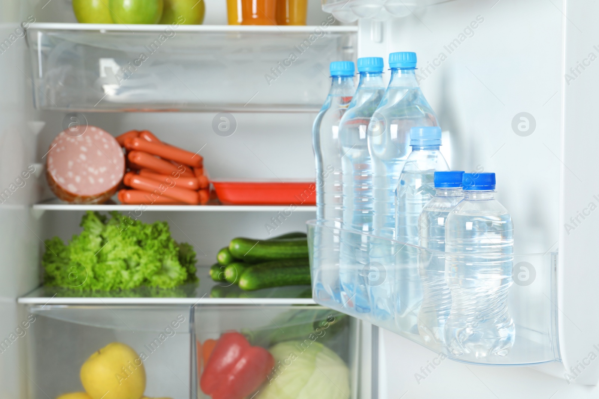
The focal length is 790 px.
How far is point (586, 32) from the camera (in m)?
0.733
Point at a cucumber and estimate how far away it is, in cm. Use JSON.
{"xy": [268, 249], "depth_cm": 118.7}
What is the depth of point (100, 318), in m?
1.150
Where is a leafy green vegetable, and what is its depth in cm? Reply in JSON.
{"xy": [118, 255], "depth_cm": 116.3}
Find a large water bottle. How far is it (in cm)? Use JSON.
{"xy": [359, 182], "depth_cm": 92.9}
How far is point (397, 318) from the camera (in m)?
0.839
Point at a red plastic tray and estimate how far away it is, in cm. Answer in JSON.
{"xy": [266, 192], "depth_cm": 115.4}
